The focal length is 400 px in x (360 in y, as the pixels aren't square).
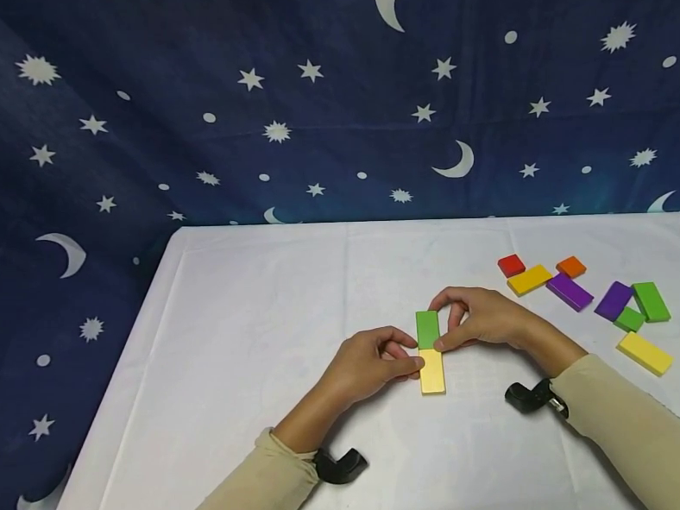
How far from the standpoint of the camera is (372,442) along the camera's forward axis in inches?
18.74

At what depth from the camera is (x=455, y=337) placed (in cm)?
49.1

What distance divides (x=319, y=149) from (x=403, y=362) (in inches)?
13.17

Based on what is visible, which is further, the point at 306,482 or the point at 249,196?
the point at 249,196

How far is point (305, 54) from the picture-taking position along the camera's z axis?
1.486 ft

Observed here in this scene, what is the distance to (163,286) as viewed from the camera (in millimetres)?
681

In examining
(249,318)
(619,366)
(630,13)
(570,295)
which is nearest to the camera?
(630,13)

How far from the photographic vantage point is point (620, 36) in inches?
15.55

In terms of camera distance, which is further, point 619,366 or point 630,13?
point 619,366

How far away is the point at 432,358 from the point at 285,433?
197 mm

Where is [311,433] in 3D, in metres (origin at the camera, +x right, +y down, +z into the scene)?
(-0.027, 0.203, 0.423)

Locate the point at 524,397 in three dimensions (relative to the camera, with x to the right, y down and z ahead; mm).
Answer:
(214, 185, 437)

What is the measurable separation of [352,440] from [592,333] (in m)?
0.347

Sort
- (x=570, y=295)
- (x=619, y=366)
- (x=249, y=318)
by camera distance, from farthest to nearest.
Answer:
1. (x=249, y=318)
2. (x=570, y=295)
3. (x=619, y=366)

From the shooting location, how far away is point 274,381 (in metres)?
0.544

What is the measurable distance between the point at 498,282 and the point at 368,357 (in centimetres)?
22.9

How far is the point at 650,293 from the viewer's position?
0.490 m

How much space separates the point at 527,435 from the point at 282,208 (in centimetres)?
50.6

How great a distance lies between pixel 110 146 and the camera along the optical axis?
0.597 m

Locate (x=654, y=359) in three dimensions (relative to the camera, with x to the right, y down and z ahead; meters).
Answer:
(0.398, 0.149, 0.450)

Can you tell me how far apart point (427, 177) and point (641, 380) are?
1.362ft

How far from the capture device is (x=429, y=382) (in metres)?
0.486

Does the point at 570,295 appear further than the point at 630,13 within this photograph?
Yes
